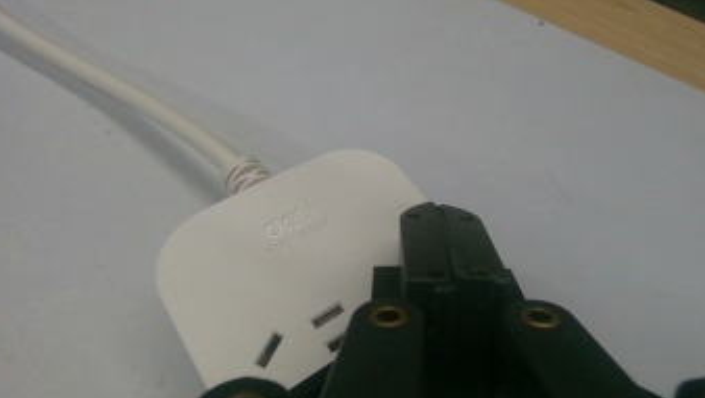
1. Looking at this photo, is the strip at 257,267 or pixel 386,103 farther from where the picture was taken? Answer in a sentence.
Pixel 386,103 lies farther out.
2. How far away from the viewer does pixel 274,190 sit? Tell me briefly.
Roughly 10.8 cm from the viewpoint.
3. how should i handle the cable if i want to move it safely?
gently, without yanking or kinking it
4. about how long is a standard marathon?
about 42 km
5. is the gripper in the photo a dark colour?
yes, the gripper is black.
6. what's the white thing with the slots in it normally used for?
plugging in electrical devices
